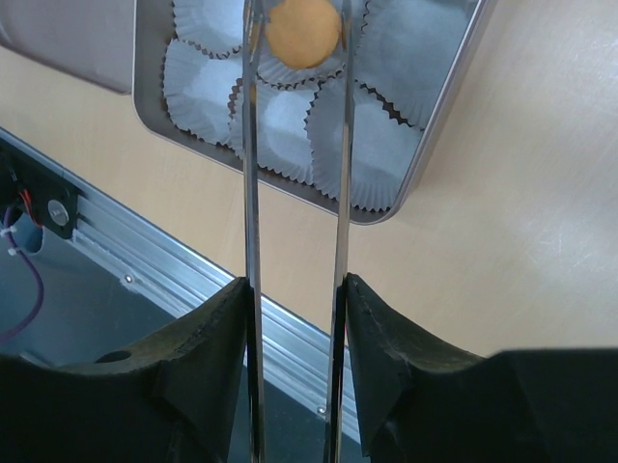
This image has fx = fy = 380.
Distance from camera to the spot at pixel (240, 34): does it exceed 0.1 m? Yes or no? Yes.
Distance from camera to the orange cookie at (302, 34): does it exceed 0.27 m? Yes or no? No.
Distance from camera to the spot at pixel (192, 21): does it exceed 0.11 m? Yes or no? Yes.
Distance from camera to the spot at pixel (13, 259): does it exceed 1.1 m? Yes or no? No.
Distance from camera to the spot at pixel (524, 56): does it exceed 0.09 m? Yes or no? Yes.
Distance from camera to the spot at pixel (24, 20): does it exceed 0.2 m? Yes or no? Yes.
